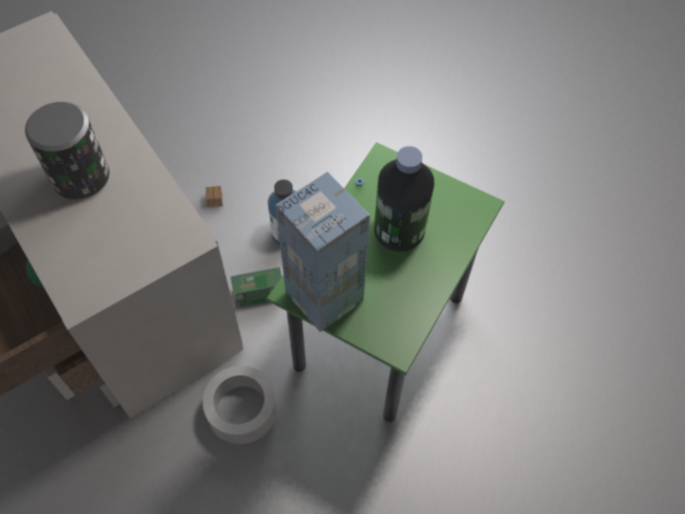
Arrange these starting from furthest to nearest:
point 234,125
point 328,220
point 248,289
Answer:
point 234,125, point 248,289, point 328,220

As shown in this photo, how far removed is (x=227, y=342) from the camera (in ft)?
3.94

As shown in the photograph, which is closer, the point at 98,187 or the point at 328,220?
the point at 328,220

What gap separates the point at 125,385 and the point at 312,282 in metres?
0.38

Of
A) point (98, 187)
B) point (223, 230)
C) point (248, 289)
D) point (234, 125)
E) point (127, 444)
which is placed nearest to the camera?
point (98, 187)

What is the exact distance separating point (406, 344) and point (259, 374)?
11.85 inches

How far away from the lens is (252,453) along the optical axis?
1176 mm

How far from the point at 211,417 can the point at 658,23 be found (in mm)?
1201

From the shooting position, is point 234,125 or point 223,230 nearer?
point 223,230

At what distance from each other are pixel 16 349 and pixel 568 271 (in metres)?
0.87

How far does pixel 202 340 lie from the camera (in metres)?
1.15

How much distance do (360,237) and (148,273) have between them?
27.6 cm

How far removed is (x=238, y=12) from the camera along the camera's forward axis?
5.340ft

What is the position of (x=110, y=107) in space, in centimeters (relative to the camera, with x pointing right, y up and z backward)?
(-31.9, 20.5, -108.1)

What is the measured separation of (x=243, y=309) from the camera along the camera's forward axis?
1293 millimetres

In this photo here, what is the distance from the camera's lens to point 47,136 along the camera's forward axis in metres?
0.92

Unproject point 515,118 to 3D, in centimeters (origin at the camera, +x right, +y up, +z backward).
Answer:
(32.7, 26.2, -149.7)

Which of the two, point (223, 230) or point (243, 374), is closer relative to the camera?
point (243, 374)

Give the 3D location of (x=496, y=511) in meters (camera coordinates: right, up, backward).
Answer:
(0.222, -0.366, -1.138)

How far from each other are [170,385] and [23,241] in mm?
338

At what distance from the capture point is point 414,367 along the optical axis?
124.6 cm

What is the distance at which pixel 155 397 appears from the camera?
1.20m

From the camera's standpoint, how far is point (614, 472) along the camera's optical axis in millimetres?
1167
